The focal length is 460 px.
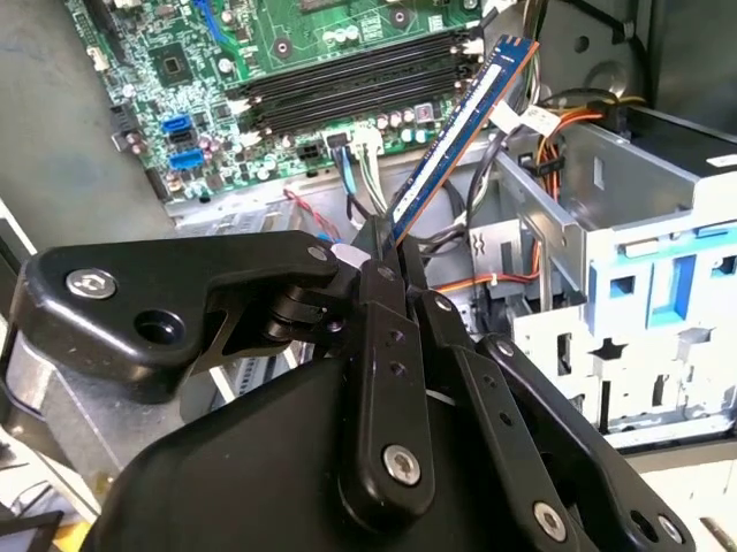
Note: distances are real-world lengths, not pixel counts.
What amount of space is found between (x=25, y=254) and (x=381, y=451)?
19.1 centimetres

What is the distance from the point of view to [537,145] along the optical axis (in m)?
0.32

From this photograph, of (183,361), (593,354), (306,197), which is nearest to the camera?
(183,361)

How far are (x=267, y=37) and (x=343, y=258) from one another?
0.22 m

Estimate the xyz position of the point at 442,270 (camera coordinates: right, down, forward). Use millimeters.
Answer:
(63, -4, 381)

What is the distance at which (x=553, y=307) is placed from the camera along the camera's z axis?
0.891 feet

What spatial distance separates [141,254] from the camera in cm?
8.1

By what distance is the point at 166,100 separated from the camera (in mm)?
300

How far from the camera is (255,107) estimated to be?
29.7 centimetres

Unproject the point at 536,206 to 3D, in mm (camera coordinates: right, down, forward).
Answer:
(96, -39, 257)

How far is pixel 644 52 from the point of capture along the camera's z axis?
29.8 centimetres

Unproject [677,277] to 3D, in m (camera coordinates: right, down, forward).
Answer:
(0.140, 0.001, 0.203)

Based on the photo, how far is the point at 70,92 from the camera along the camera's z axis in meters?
0.27

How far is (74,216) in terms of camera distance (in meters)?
0.25

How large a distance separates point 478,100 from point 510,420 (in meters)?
0.10

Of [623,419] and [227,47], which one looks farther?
[227,47]

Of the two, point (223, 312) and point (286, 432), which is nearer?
point (286, 432)

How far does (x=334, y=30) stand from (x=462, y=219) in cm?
14.6

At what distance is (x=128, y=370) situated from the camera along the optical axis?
64 millimetres

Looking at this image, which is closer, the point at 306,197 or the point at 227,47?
the point at 227,47

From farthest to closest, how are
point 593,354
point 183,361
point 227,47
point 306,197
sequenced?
point 306,197, point 227,47, point 593,354, point 183,361

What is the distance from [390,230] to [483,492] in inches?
3.79

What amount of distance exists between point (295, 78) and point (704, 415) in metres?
0.31
